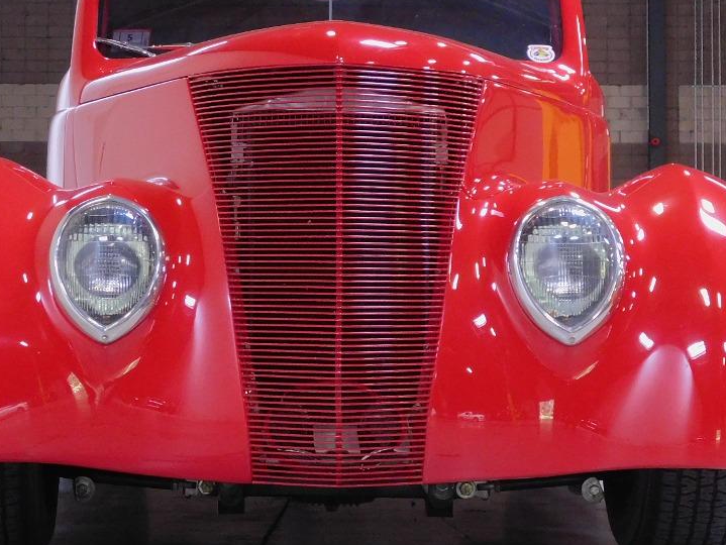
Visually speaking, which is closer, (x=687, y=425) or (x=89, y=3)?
(x=687, y=425)

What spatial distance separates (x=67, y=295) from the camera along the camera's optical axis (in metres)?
2.65

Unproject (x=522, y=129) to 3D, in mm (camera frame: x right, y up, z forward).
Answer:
(396, 356, 3131)

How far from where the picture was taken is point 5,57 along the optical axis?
57.1 feet

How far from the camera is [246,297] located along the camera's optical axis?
8.86ft

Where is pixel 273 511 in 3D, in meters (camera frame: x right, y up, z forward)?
(-0.28, -0.73, 3.85)

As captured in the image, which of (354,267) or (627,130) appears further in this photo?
(627,130)

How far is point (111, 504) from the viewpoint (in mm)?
4017

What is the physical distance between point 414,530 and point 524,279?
3.55ft

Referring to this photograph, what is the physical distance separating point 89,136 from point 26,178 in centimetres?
68

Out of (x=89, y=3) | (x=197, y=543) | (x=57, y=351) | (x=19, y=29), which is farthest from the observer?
(x=19, y=29)

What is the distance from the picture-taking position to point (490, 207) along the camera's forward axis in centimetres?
278

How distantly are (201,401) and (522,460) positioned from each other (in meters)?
0.69

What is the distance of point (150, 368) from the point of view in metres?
2.66

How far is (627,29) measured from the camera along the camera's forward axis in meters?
17.6

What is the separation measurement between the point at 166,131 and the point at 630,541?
147 cm

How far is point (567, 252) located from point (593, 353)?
0.22 meters

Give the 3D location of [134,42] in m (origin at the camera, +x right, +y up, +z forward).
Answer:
(-0.73, 0.73, 3.96)

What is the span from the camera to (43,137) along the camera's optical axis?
16.8 metres

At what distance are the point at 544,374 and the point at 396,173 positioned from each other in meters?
0.54

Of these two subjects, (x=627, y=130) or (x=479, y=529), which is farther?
(x=627, y=130)

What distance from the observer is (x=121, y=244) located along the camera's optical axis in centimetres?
269

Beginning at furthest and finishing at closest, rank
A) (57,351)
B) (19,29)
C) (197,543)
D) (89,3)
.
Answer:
(19,29), (89,3), (197,543), (57,351)
